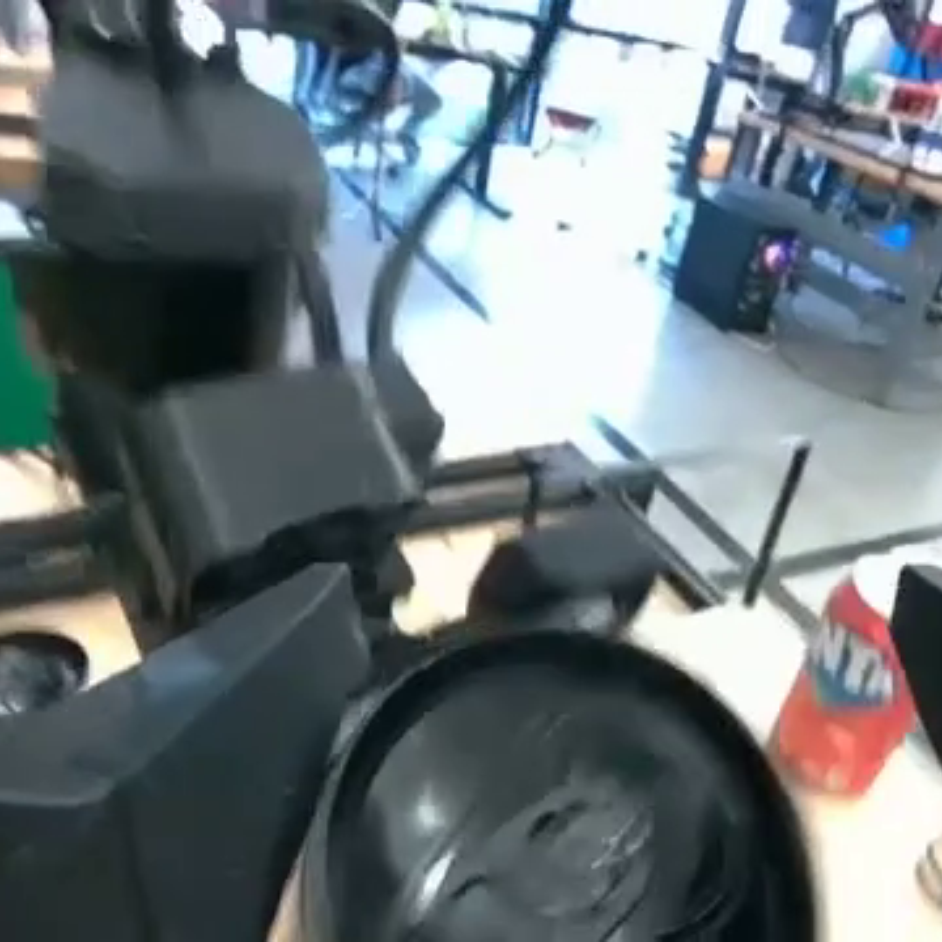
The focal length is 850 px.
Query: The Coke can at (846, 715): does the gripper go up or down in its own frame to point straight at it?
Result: down
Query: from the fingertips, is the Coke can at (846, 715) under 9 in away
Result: no
